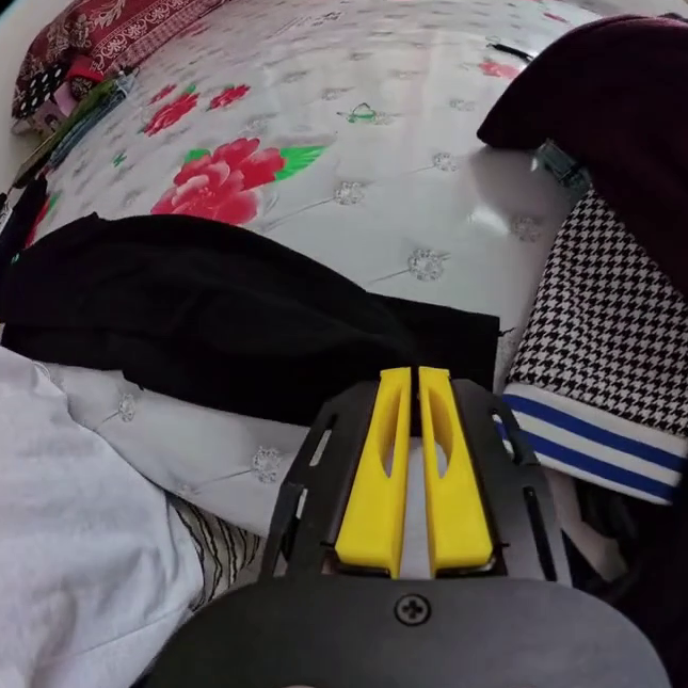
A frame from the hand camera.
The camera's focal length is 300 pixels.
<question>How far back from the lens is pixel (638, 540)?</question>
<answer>12.9 cm</answer>
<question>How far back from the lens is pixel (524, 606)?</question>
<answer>3.3 cm</answer>
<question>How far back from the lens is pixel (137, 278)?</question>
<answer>33.3 cm</answer>
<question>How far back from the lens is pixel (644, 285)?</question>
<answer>16.9 cm</answer>
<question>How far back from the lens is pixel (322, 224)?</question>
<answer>32.2 cm</answer>
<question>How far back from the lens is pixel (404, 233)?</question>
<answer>30.0 cm</answer>
